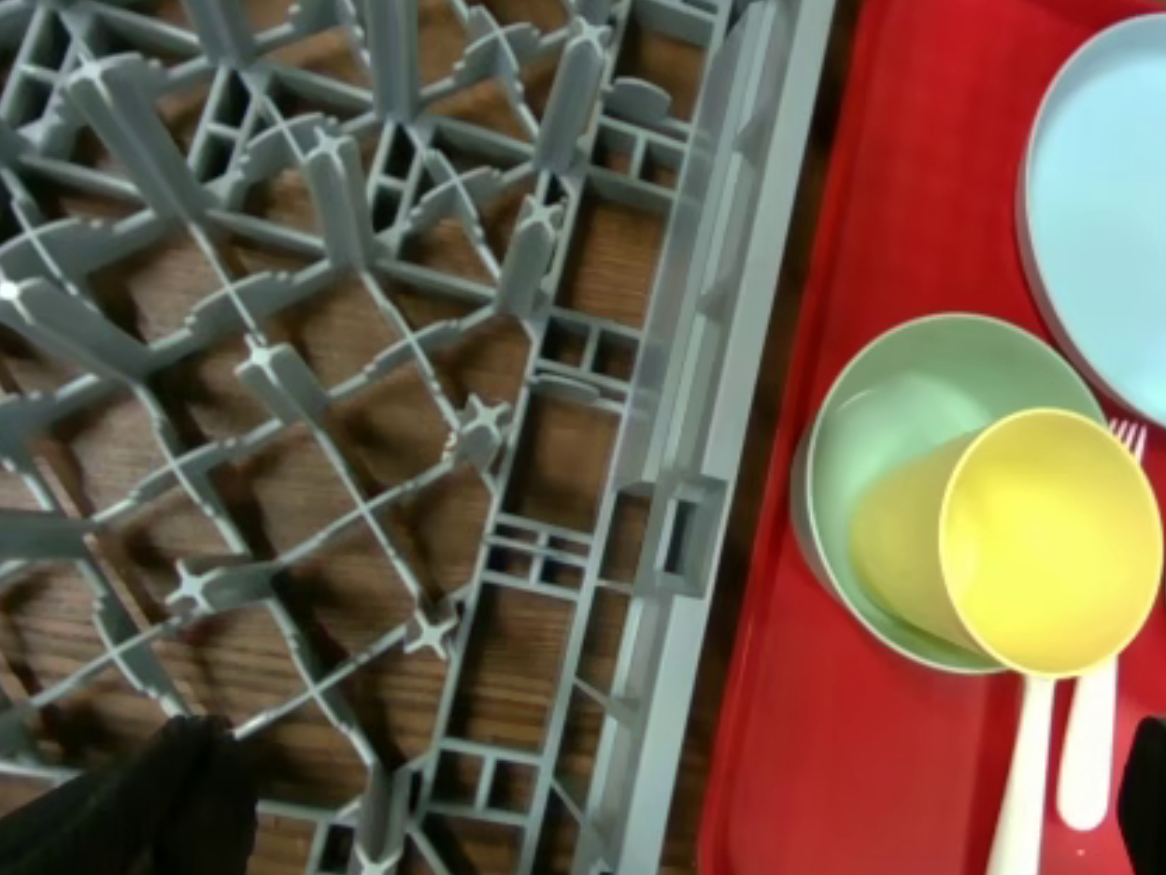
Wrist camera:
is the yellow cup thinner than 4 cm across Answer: Nope
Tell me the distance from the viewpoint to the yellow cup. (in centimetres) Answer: 32.0 cm
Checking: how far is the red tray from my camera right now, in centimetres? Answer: 33.2 cm
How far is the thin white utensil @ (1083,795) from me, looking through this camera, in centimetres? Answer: 34.5 cm
